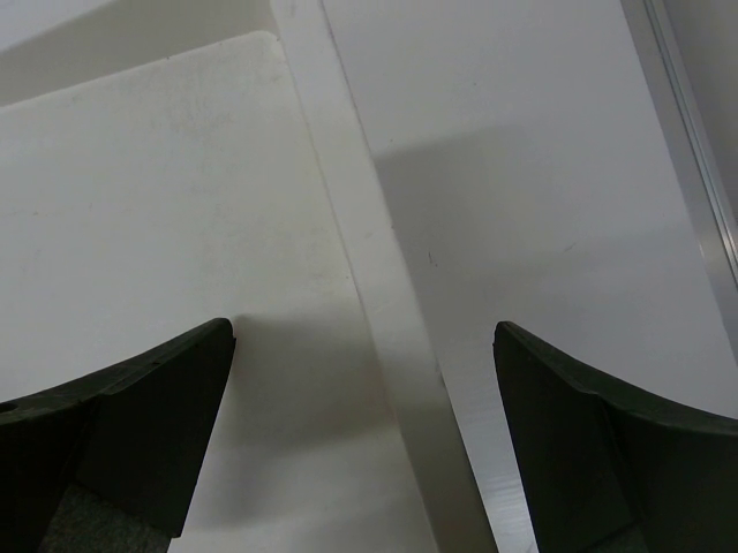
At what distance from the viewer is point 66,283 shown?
157mm

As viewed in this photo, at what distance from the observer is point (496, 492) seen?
375 mm

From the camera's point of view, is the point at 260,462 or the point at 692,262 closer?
the point at 260,462

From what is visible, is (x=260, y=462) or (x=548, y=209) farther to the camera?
(x=548, y=209)

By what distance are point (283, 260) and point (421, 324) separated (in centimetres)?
6.1

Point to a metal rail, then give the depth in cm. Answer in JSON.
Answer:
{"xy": [692, 150], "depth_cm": 42.8}

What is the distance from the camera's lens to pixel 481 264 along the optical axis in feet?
1.311

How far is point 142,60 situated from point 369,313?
132mm

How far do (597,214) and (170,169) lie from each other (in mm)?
364

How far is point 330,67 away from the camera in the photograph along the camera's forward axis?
0.130 m

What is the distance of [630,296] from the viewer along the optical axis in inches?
15.59

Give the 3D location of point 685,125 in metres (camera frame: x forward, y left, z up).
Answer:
(0.431, -0.295, 0.143)

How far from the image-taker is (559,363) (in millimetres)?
103

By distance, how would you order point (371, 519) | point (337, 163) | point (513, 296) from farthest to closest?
point (513, 296) > point (371, 519) > point (337, 163)

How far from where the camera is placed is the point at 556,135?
1.349 feet

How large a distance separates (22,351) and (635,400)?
18.5cm

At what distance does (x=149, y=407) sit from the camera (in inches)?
3.92

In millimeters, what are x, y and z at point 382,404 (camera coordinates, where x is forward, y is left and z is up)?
(151, -1, -44)
